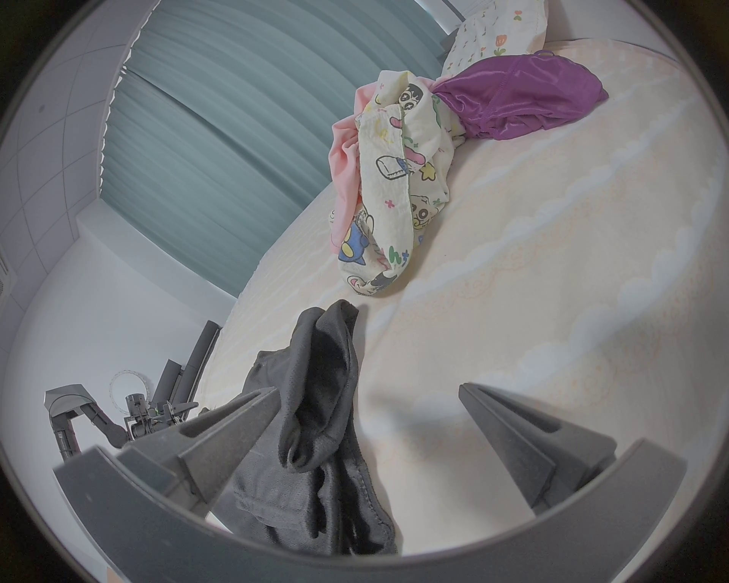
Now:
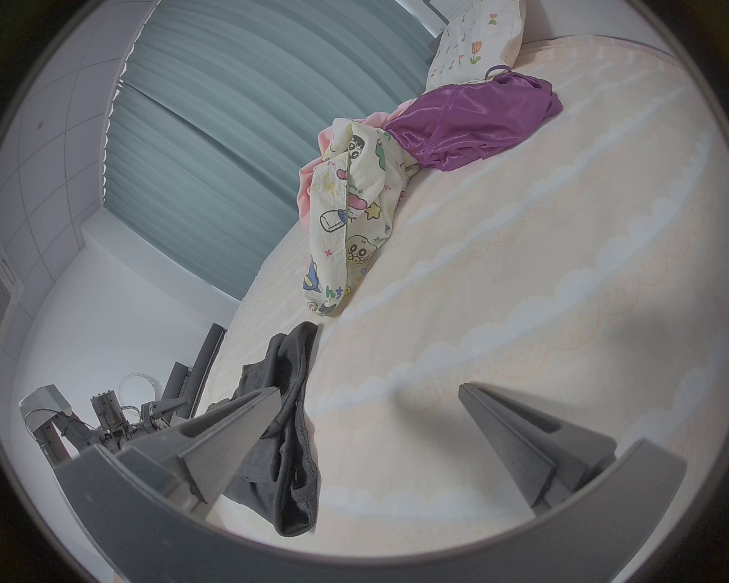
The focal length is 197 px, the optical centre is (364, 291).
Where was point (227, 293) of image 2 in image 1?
[223, 290]
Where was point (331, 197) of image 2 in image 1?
[385, 144]
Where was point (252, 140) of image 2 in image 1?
[256, 129]
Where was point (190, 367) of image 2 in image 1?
[183, 365]
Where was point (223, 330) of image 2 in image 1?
[218, 328]
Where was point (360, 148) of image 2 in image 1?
[416, 99]
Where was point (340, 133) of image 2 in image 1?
[391, 83]
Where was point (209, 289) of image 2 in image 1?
[204, 285]
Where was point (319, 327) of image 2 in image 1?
[361, 311]
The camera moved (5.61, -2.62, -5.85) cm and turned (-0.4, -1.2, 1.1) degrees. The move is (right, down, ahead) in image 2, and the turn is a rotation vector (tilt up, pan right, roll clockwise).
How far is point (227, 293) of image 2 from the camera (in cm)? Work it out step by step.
Match in image 1: (223, 290)
Lens distortion: too large to triangulate
Depth by eye ~ 238.0 cm
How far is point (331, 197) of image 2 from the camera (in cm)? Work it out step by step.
Match in image 1: (385, 144)
Lens distortion: too large to triangulate
Depth by eye ~ 20.6 cm
